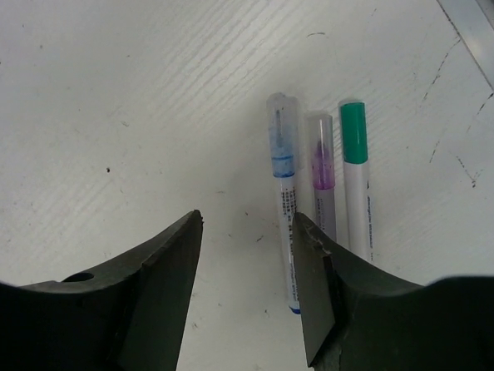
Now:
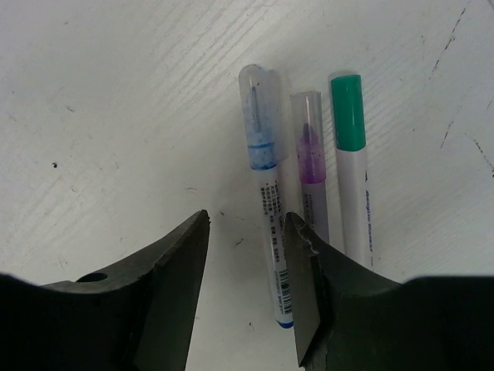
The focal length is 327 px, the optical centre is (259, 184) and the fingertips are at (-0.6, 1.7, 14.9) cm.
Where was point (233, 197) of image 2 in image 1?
[256, 199]
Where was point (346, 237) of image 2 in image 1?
[350, 235]
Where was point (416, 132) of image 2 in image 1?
[409, 149]
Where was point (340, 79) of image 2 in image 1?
[348, 106]
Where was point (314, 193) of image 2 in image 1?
[325, 197]
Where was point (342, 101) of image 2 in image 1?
[349, 124]
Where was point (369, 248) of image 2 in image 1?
[370, 245]
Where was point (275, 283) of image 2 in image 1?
[290, 273]
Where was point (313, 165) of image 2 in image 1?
[325, 174]
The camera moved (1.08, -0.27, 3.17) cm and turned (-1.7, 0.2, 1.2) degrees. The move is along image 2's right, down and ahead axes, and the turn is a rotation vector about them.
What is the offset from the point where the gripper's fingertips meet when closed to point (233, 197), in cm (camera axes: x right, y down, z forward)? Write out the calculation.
In image 1: (256, 199)
Lens distortion: small
Corrected for the turn = (256, 199) rotated by (1.7, -0.2, -1.2) degrees = (255, 189)
Parallax in x = 255 − 233 = 22 px
Pixels from centre = 255 − 259 = -4 px
Depth = (focal length × move right − pixels from centre × move ahead) / parallax = (327 × 1.08 − (-4) × 3.17) / 22 = (353.16 − (-12.68)) / 22 = 365.84 / 22 = 16.6 cm
Right of the camera = (x − centre x) × depth / focal length = (233 − 259) × 16.6 / 327 = -1.3 cm
Down from the camera = (y − centre y) × depth / focal length = (197 − 184) × 16.6 / 327 = 0.7 cm
Offset = (right, down, depth) − fingertips = (-1.3, 0.7, 16.6) − (-0.6, 1.7, 14.9) = (-0.7, -1.0, 1.7) cm
Between the fingers? no
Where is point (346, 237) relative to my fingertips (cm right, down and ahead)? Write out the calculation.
In image 1: (350, 235)
Lens distortion: small
Corrected for the turn = (350, 235) rotated by (1.7, -0.2, -1.2) degrees = (349, 223)
Parallax in y = 223 − 237 = -14 px
Pixels from centre = 223 − 184 = 39 px
Depth = (focal length × move down − pixels from centre × move ahead) / parallax = (327 × (-0.27) − 39 × 3.17) / (-14) = (-88.29 − 123.63) / (-14) = -211.92 / (-14) = 15.1 cm
Right of the camera = (x − centre x) × depth / focal length = (346 − 259) × 15.1 / 327 = 4.0 cm
Down from the camera = (y − centre y) × depth / focal length = (237 − 184) × 15.1 / 327 = 2.4 cm
Offset = (right, down, depth) − fingertips = (4.0, 2.4, 15.1) − (-0.6, 1.7, 14.9) = (4.6, 0.7, 0.2) cm
Between the fingers? maybe
